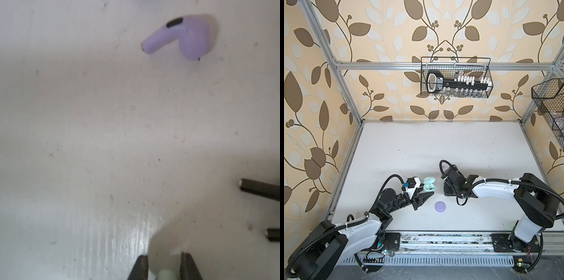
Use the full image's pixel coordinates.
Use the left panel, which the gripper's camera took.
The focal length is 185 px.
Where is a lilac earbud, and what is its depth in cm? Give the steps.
Pixel: (182, 36)
Opposite edges: (155, 32), (211, 40)
Span in pixels = √((211 − 155)² + (40 − 32)²) = 57 px
Physical span ≈ 2.6 cm
Distance from the camera = focal length × physical span ÷ span in pixels = 185 × 2.6 ÷ 57 = 8.4 cm
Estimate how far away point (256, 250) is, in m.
0.09
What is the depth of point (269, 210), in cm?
8.8
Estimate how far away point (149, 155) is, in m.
0.10
